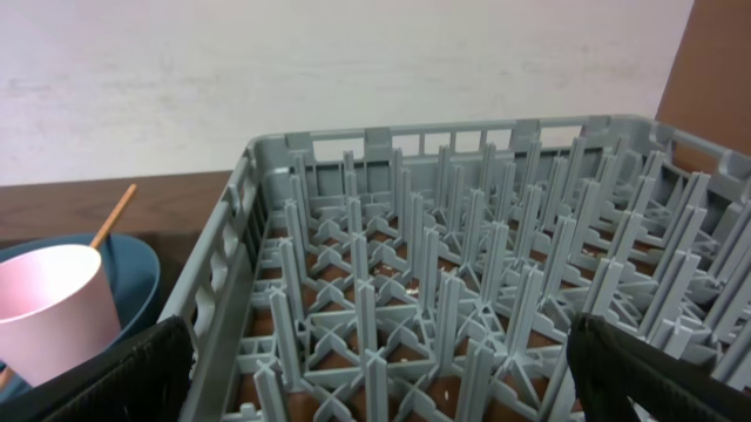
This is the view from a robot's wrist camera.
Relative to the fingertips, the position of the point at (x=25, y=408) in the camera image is lower.
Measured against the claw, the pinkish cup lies left.
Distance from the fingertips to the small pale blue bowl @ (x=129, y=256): 343 mm.
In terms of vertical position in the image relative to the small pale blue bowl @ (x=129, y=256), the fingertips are further down.
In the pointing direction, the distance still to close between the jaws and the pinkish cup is 106 mm.
